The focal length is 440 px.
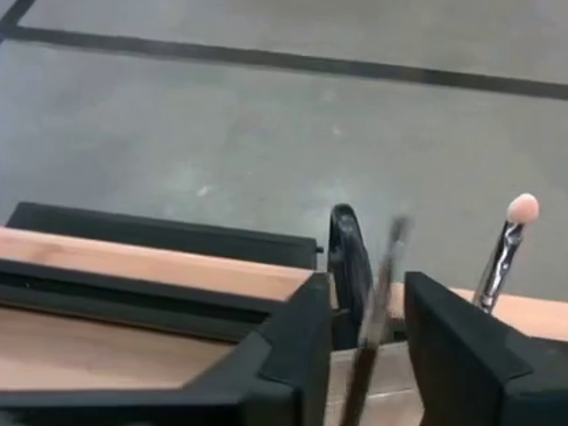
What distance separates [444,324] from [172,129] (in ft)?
4.55

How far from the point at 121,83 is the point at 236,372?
1.60 meters

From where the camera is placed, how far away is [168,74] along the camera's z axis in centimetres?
151.0

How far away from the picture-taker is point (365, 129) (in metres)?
1.34

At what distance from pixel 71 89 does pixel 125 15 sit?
1.244 ft

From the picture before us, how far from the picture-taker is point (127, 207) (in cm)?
126.0

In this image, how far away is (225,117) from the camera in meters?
1.40

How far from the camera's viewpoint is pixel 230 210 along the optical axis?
4.030 feet

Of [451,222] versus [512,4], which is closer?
[451,222]

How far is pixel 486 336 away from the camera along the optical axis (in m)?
0.07

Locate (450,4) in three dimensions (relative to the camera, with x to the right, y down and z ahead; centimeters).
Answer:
(62.5, -78.4, 161.1)

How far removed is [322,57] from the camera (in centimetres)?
150.4

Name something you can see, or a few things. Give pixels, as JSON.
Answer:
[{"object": "thin brush shaft", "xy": [369, 339]}, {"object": "pale-tipped brush", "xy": [503, 256]}, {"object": "blurred brush", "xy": [384, 274]}]

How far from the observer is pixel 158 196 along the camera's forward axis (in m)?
1.27

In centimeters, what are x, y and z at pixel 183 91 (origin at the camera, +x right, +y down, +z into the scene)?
(-31.7, -38.8, 146.6)

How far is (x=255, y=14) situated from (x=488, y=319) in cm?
173.6

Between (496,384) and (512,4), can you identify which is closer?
(496,384)

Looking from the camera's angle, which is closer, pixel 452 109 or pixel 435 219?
pixel 435 219
